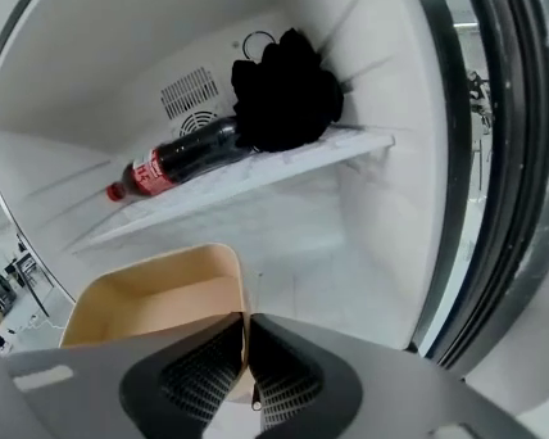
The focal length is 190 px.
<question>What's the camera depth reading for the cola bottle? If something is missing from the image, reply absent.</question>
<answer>Close to 21.7 cm.</answer>
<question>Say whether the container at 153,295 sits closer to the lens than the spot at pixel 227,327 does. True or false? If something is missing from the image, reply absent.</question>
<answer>False</answer>
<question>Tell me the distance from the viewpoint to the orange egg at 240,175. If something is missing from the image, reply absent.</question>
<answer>absent</answer>
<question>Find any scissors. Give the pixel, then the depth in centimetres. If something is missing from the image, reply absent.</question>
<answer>absent</answer>
